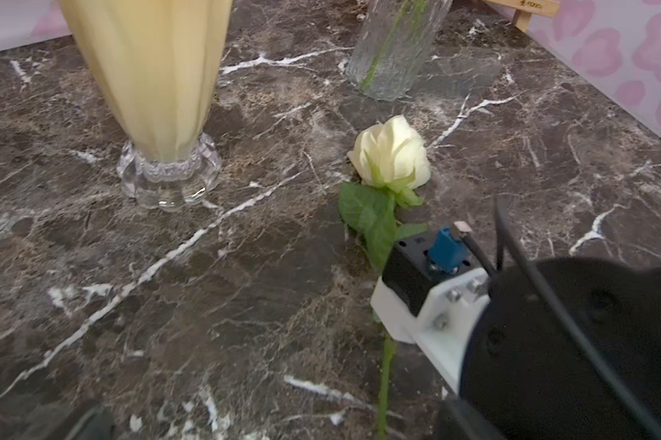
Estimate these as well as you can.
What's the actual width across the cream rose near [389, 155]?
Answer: approx. 60 millimetres
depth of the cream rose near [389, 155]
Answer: approx. 345 millimetres
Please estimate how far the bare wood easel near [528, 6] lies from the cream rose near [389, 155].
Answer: approx. 382 millimetres
